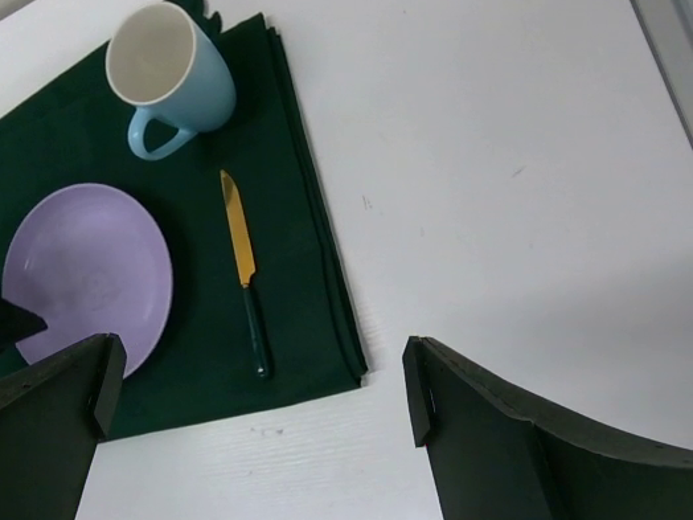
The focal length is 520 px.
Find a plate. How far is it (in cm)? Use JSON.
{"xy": [89, 265], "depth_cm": 52.6}
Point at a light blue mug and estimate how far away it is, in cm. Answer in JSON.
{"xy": [165, 69], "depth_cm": 43.9}
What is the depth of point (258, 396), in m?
0.454
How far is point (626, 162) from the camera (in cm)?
38.2
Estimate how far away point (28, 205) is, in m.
0.558
